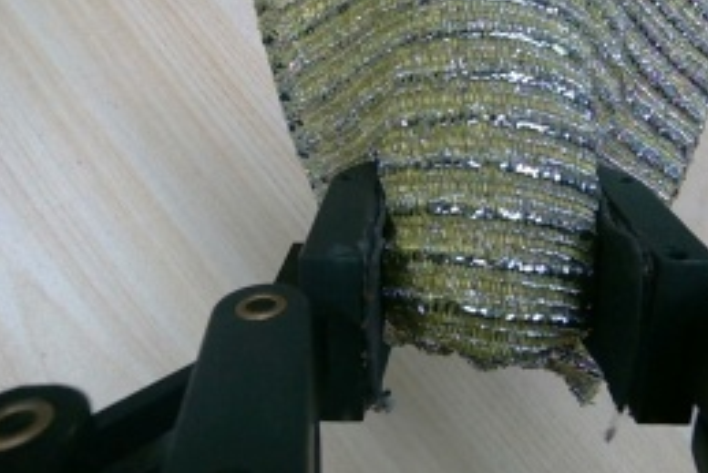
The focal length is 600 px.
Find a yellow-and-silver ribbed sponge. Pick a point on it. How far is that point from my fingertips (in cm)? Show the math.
Where the fingertips would meet: pixel (475, 209), depth ≈ 11.2 cm
Yellow-and-silver ribbed sponge: pixel (498, 25), depth ≈ 9.0 cm
Forward = object depth − fingertip depth = 9.0 − 11.2 = -2.2 cm
Right of the fingertips ≈ 0.2 cm
Down from the fingertips ≈ -2.9 cm
Total distance = √(forward² + right² + down²) = √((-2.2)² + 0.2² + (-2.9)²) = 3.6 cm
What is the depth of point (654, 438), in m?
0.183
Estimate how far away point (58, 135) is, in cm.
18.5
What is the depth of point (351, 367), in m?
0.076
